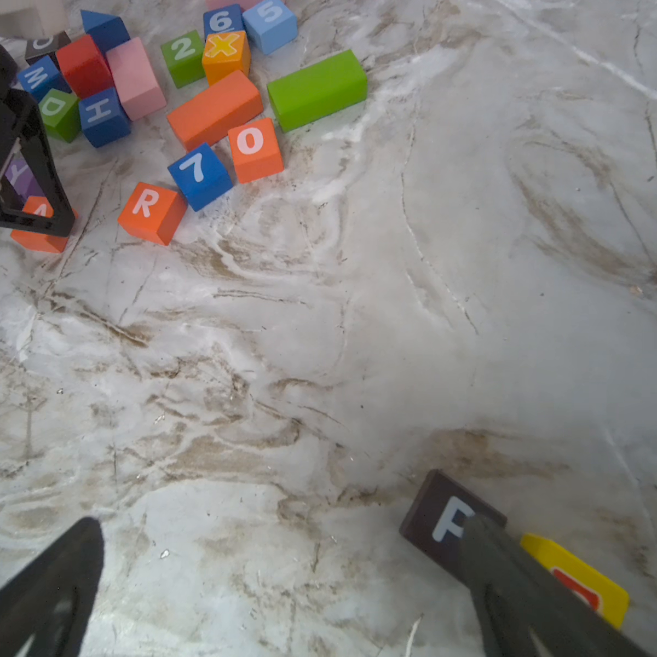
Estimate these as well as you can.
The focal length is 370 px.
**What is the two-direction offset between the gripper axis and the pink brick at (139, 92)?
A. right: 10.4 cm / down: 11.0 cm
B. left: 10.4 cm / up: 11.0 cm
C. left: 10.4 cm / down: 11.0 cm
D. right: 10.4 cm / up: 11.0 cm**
B

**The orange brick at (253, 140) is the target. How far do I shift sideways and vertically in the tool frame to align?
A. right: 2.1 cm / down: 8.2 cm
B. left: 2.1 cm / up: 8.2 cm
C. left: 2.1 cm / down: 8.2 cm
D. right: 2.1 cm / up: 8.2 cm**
B

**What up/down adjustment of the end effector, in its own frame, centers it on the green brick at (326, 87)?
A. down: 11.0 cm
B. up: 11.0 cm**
B

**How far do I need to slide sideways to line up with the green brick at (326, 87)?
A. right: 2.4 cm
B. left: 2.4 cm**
A

